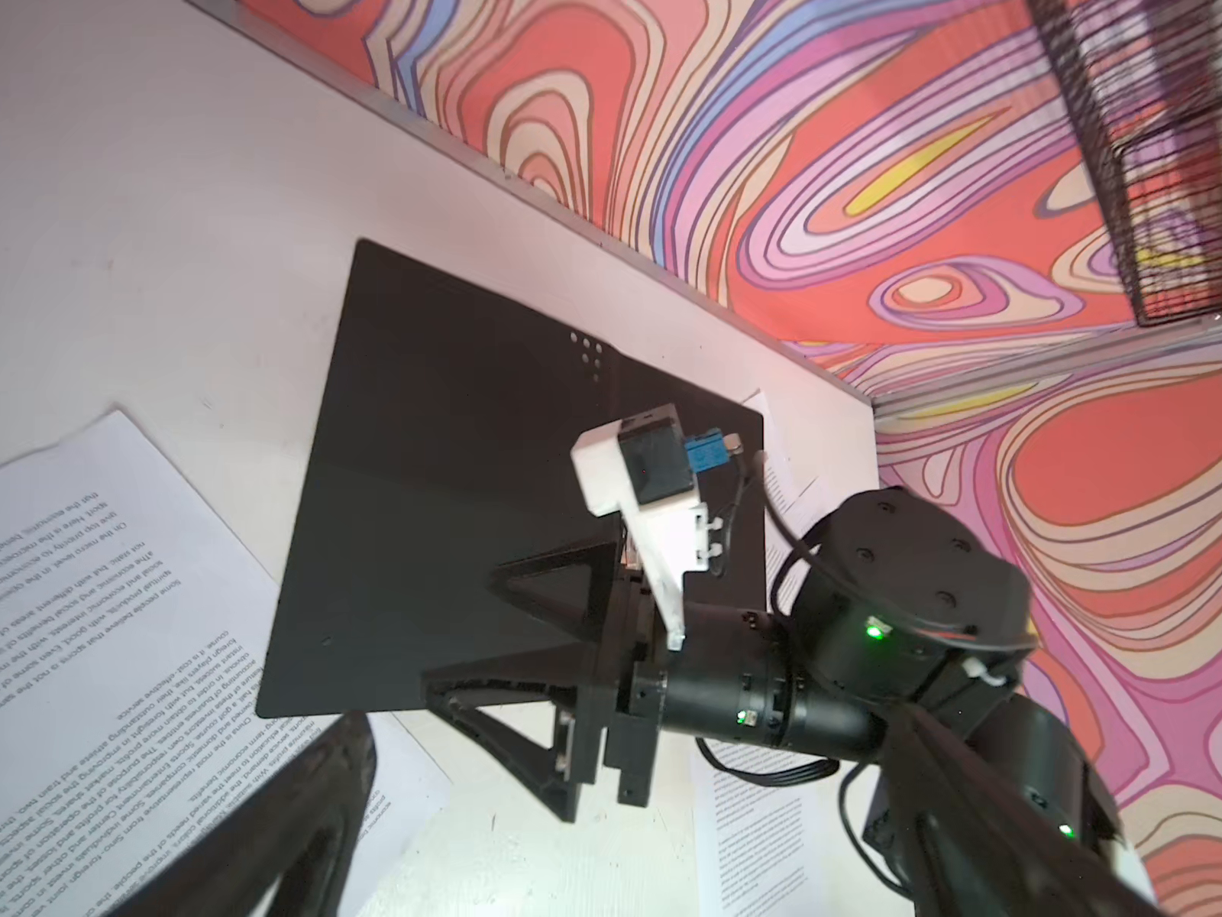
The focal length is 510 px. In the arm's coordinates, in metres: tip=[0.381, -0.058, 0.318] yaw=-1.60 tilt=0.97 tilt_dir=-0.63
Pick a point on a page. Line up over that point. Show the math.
Page: at (83, 603)
Going straight down, the gripper lands at: (305, 654)
Gap right in the image ~ -0.102 m
Gap up in the image ~ 0.027 m
Image right, in the arm's axes = (cos(yaw), sin(yaw)) = (cos(-1.60), sin(-1.60)) = (-0.029, -1.000)
Image up, in the arm's axes = (-sin(yaw), cos(yaw)) = (1.000, -0.029)
Move = gap right * image right + gap up * image up = -0.102 * (-0.029, -1.000) + 0.027 * (1.000, -0.029) = (0.030, 0.101) m
Target = tip + move = (0.381, -0.058) + (0.030, 0.101) = (0.411, 0.043) m
Length of the move = sqrt(0.030**2 + 0.101**2) = 0.105 m
Lined up before moving (within 0.02 m)? 0.105 >= 0.02, so no
